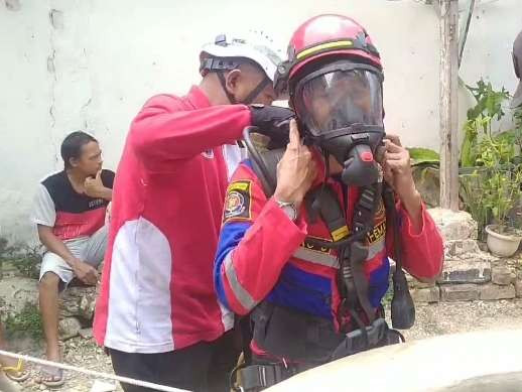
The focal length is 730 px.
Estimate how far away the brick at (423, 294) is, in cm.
557.0
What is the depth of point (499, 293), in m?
5.656
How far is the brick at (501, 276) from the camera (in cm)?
563.7
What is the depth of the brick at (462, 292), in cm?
561.3
